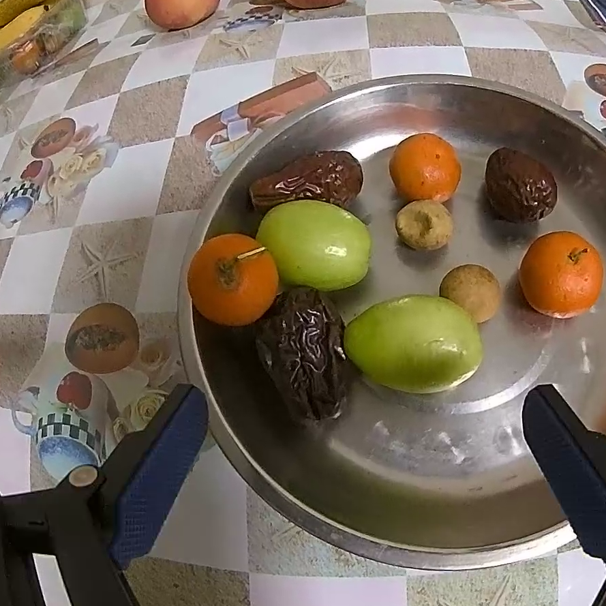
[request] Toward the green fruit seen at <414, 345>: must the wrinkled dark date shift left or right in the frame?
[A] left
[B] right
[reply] B
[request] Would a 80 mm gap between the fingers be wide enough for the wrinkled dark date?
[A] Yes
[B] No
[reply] A
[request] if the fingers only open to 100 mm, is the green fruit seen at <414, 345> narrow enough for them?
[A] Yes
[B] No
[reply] A
